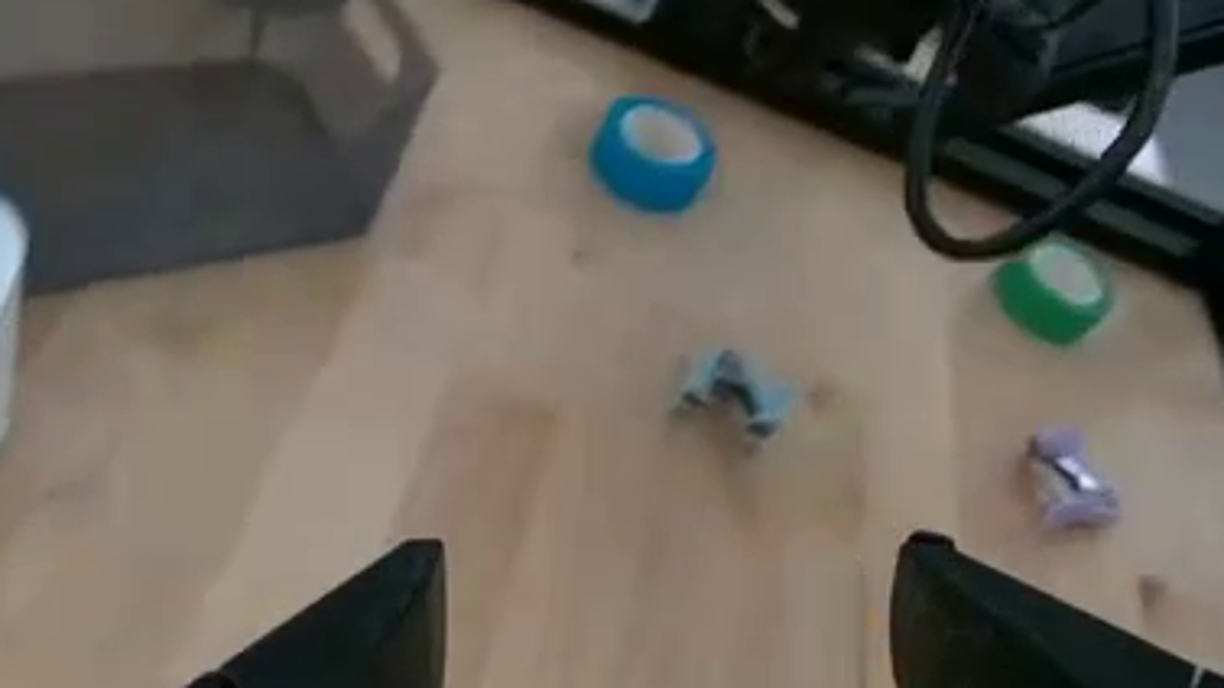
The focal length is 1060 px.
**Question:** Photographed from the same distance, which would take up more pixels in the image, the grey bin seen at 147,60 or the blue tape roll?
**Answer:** The grey bin.

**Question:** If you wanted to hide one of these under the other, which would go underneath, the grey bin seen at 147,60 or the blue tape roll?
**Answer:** The blue tape roll.

